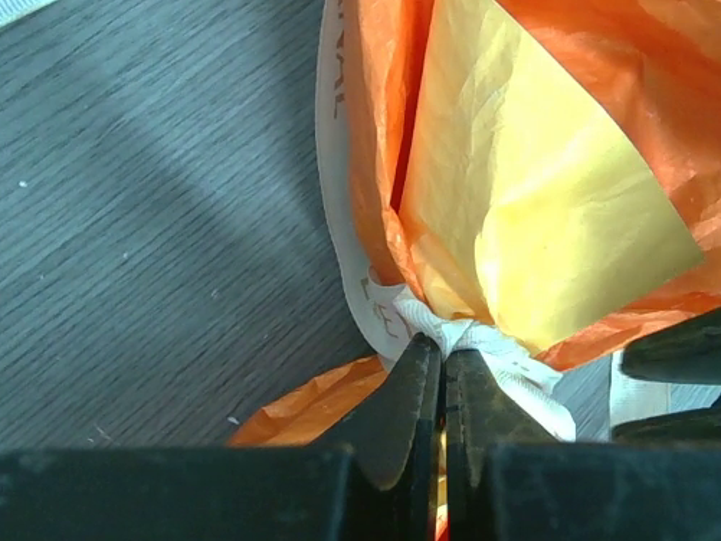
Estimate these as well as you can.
Where along the depth axis is the spot at pixel x=613, y=62, counting from the camera?
14.7 cm
How much depth separates the spot at pixel x=428, y=416 from the spot at pixel x=197, y=285?
7.7 cm
Estimate the true distance between the spot at pixel x=114, y=371 and the spot at pixel x=74, y=81.
7.0 cm
Report the depth value at the spot at pixel x=114, y=371.
16.5 cm
